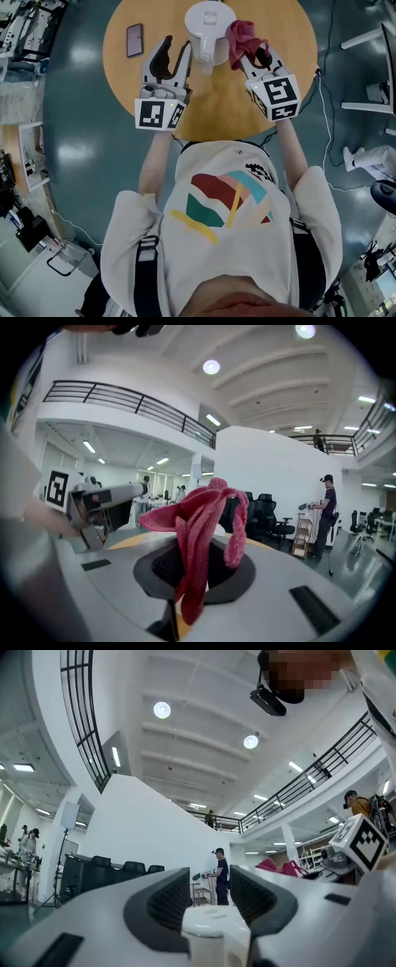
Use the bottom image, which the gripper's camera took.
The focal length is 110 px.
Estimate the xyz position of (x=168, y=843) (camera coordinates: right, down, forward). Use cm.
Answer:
(-80.9, 95.0, 301.3)

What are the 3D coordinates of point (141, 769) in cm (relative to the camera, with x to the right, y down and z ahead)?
(-340.0, -231.3, 639.0)

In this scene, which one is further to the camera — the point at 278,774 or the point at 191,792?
the point at 191,792

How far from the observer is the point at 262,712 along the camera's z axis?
3.606m

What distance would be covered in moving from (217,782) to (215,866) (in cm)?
555.3

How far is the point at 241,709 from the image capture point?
368.2cm

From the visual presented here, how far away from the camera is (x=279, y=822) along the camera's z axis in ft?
12.308

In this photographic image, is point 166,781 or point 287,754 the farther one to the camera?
point 166,781

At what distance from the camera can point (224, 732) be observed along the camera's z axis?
15.668 ft

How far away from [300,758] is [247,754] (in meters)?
2.991

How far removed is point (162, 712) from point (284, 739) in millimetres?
5360

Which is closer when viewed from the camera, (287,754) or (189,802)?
(287,754)

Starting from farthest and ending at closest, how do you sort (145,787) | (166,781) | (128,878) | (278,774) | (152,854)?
(166,781) > (278,774) > (145,787) > (152,854) > (128,878)

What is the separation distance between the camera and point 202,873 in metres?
2.923

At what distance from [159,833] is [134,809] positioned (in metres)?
1.012

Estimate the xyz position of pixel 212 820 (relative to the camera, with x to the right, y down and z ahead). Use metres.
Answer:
(0.820, 0.684, 6.174)

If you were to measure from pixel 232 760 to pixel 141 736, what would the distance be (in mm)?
4974

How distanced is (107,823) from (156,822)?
1.375 metres

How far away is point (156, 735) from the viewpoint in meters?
4.935

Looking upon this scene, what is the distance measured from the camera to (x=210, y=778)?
7106 millimetres

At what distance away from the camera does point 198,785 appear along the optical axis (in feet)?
24.954

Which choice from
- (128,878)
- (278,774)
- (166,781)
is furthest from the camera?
(166,781)

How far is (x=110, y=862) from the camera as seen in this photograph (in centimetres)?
159.7
